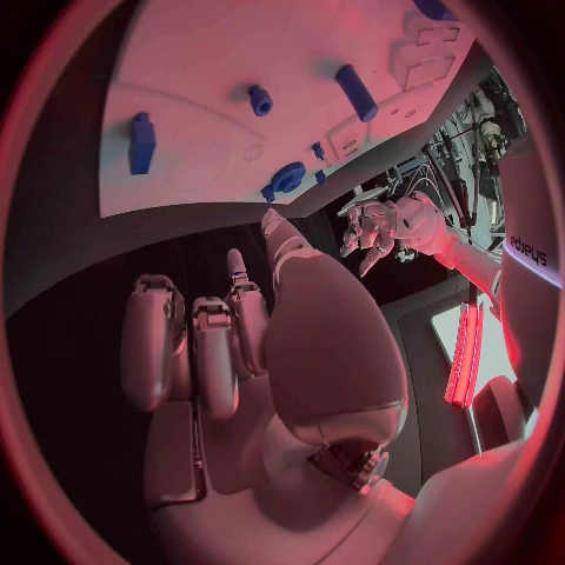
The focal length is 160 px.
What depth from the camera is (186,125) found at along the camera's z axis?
81 mm

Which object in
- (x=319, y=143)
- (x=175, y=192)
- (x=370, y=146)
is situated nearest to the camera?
(x=175, y=192)

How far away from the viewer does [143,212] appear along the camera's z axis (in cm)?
13.3

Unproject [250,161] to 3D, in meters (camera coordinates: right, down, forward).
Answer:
(-0.034, -0.116, 0.169)

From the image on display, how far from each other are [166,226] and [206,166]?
4.36 inches

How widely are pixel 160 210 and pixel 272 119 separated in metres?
0.148

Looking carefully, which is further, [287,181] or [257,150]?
[287,181]

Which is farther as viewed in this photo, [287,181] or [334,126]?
[287,181]

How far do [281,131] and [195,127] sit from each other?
8.7cm

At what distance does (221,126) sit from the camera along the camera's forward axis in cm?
10.0

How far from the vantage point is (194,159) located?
11.9 centimetres

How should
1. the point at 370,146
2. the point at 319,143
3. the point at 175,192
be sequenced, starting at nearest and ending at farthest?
the point at 175,192 → the point at 319,143 → the point at 370,146

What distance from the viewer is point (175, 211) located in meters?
0.175

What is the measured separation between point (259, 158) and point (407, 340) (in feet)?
7.987

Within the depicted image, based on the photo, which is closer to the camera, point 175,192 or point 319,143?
point 175,192

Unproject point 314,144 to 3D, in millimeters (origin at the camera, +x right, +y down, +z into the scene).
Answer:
(51, -156, 189)

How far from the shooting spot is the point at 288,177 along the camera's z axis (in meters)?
0.227

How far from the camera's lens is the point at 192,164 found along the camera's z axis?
0.399 feet

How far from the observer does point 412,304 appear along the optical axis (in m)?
2.134

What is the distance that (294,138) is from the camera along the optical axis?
0.159 metres

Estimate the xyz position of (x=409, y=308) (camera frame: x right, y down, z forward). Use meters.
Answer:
(2.193, 0.361, 2.121)

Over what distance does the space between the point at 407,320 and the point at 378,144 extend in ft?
8.411

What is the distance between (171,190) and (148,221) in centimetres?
5.6
